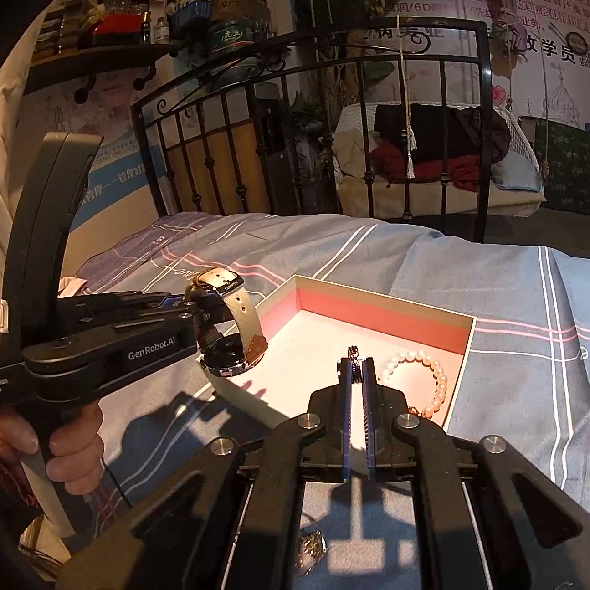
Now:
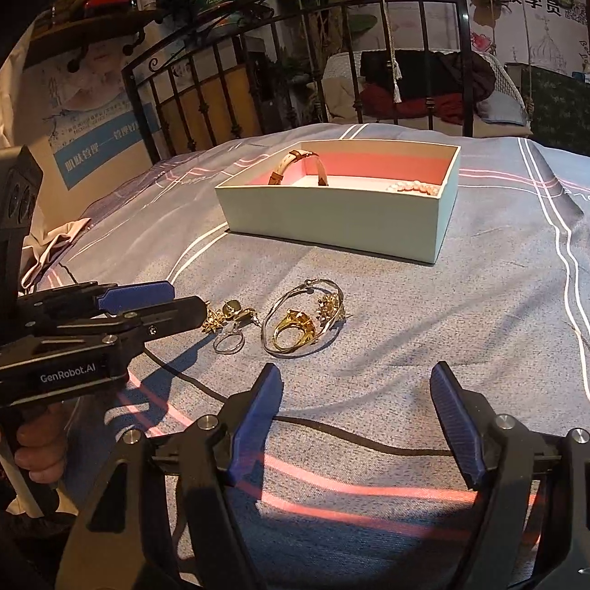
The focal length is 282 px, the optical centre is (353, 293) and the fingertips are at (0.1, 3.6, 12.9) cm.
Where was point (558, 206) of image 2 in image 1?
[570, 380]
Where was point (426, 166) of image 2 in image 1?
[436, 333]
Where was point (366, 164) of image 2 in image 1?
[369, 318]
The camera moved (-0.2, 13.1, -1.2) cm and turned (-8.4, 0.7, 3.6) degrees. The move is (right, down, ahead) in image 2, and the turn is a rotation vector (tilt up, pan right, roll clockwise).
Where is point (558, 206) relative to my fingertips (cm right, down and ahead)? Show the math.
Match in image 1: (570, 380)
Lens distortion: too large to triangulate
Depth ≈ 22.6 cm
Right of the camera ≈ 21.4 cm
Down from the camera ≈ -9.1 cm
From the fingertips = (right, down, depth) - fingertips = (21.4, -9.1, 22.6) - (0.1, 3.6, 12.9) = (21.3, -12.7, 9.7) cm
If I closed now, would that point be between the fingertips? no
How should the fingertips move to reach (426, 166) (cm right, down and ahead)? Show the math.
Match in image 1: (436, 333)
Lens distortion: too large to triangulate
Depth ≈ 27.6 cm
Right of the camera ≈ 7.9 cm
Down from the camera ≈ -13.9 cm
From the fingertips = (right, down, depth) - fingertips = (7.9, -13.9, 27.6) - (0.1, 3.6, 12.9) = (7.8, -17.5, 14.7) cm
If I closed now, would that point be between the fingertips? no
